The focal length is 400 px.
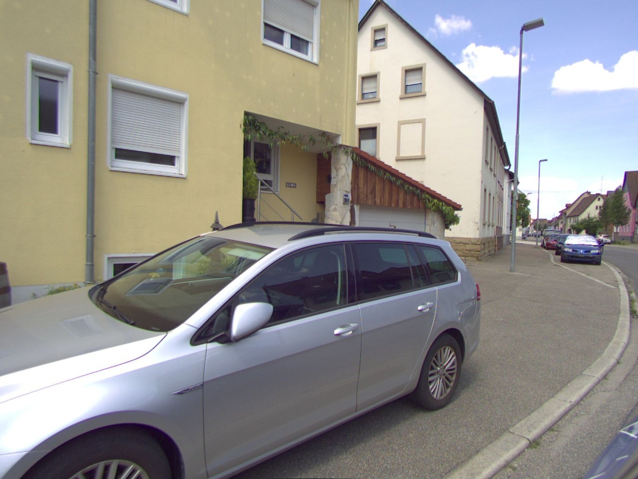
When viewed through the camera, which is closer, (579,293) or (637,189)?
(579,293)

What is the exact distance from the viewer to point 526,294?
364 inches

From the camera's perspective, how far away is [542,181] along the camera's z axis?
38053mm

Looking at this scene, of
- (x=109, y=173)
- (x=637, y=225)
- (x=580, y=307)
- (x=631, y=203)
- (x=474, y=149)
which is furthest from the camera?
(x=637, y=225)

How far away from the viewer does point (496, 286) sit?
406 inches

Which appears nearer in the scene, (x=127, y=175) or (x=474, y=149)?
(x=127, y=175)

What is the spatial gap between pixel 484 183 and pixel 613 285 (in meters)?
7.68

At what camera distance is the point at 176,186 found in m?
6.83

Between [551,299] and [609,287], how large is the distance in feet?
13.2

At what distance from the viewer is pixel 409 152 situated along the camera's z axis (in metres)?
19.1

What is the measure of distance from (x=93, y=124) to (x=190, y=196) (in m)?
1.84

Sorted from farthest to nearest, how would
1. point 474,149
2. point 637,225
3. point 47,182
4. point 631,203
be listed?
point 637,225
point 631,203
point 474,149
point 47,182

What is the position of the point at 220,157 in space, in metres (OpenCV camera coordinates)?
(-1.84, -1.49, 7.36)

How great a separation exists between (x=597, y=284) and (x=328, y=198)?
27.9ft

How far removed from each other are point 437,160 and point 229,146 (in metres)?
13.3

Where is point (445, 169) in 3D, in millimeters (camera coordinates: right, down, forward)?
(5824, -3137, 18351)

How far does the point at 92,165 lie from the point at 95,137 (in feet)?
1.38

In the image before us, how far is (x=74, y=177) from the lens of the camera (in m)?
5.82

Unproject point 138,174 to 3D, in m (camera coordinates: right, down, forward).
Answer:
(-2.95, -1.02, 6.41)

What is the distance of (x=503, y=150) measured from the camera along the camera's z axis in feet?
90.6

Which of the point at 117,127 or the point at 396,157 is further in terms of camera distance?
the point at 396,157

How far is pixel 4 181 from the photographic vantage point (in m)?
5.30

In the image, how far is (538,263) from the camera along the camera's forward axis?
1748 cm
